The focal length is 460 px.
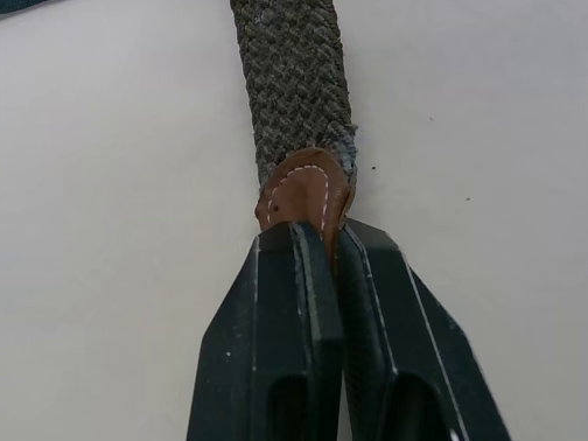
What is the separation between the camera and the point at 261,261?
0.232ft

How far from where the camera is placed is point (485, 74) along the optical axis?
0.131 m

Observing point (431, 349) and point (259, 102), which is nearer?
point (431, 349)

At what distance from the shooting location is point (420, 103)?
133 mm

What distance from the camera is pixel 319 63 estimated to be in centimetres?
11.9

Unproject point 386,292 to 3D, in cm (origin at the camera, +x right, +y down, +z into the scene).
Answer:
(1.4, 1.1, 6.7)

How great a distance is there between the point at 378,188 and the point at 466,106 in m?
0.033

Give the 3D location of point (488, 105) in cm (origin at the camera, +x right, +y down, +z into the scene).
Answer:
(5.3, -3.1, 12.7)

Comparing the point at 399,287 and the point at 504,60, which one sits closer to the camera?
the point at 399,287

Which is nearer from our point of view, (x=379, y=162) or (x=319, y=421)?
(x=319, y=421)

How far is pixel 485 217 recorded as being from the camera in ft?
0.375

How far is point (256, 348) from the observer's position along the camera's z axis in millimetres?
60

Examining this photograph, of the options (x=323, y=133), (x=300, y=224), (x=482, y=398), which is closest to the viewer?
(x=482, y=398)

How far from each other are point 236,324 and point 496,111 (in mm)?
98

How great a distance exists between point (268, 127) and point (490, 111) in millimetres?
61

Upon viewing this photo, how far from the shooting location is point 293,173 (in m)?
0.100

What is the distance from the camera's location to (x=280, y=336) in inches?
2.40

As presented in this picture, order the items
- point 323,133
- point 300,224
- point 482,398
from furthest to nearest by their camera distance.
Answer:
point 323,133
point 300,224
point 482,398

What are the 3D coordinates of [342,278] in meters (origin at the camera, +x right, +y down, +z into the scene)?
(0.008, 0.010, 0.078)

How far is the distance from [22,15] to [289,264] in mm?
210

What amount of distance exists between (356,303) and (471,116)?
0.080 m

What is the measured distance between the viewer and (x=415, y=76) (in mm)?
138

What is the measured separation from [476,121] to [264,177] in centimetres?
6.0
